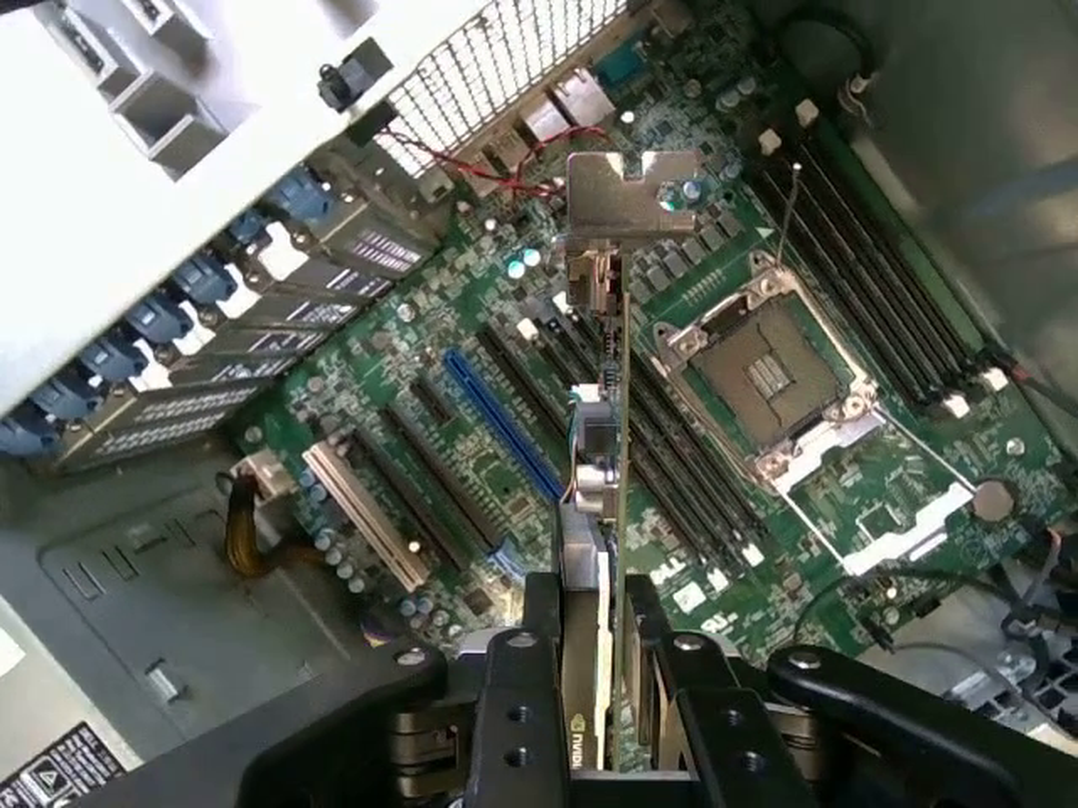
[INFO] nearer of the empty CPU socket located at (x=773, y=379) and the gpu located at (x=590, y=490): gpu
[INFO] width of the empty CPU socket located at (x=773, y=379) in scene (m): 0.05
